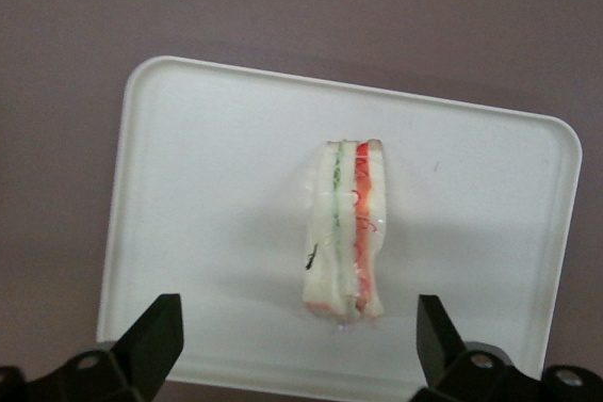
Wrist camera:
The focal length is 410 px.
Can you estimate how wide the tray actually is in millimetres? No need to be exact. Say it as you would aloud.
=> Two hundred seventy millimetres
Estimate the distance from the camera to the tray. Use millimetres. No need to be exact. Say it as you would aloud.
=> Three hundred forty-four millimetres
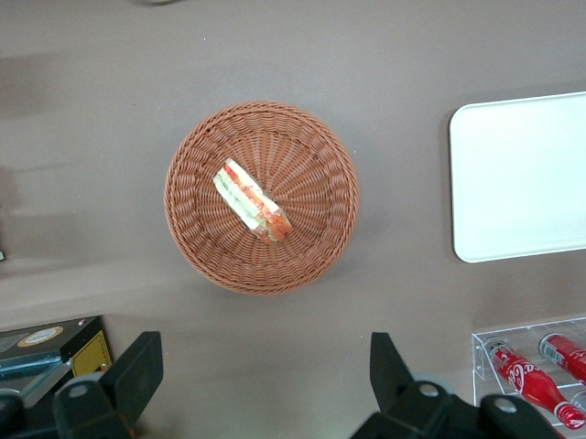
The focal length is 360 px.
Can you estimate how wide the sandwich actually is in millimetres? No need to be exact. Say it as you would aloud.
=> Forty-six millimetres
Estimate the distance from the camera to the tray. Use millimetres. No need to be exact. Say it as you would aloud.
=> Five hundred ninety-five millimetres
